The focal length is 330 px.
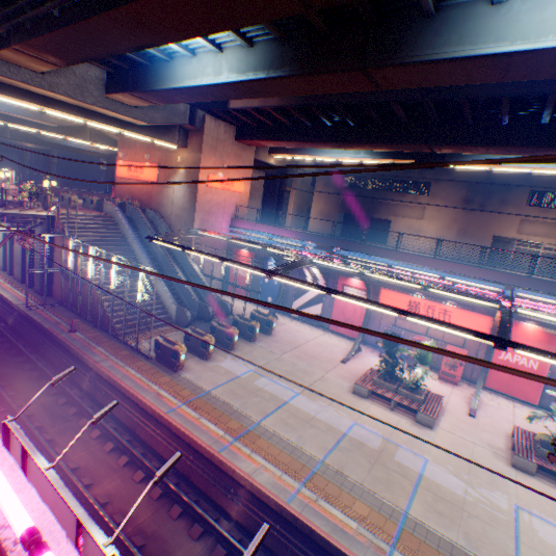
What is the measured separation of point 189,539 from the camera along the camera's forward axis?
10.3 meters

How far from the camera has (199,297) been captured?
26501mm

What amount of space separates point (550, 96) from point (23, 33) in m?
22.4

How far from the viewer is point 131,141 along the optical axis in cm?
3138

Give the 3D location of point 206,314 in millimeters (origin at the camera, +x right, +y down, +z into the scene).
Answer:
(-5141, 2554, 23935)

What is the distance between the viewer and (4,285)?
25.2 metres

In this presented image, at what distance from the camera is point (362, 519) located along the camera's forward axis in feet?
34.4

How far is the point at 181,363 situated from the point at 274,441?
641 centimetres

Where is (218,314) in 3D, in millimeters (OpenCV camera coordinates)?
(-4609, 2771, 25978)

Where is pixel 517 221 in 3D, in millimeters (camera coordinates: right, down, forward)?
(25404, -6040, 35258)

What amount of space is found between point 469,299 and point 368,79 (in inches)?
334

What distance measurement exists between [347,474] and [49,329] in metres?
17.9

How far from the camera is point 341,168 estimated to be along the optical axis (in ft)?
150

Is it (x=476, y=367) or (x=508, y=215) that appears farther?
(x=508, y=215)

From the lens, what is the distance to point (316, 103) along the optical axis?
66.6ft

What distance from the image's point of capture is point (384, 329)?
2245 cm

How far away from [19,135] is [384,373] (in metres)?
56.7

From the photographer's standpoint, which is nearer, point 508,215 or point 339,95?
point 339,95

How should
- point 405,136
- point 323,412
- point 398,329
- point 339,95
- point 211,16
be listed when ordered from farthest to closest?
point 398,329
point 405,136
point 339,95
point 323,412
point 211,16

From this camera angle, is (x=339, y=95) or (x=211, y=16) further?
(x=339, y=95)

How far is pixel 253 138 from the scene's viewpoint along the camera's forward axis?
27.5m

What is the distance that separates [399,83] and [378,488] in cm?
1426

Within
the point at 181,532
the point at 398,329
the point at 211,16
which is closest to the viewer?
the point at 211,16
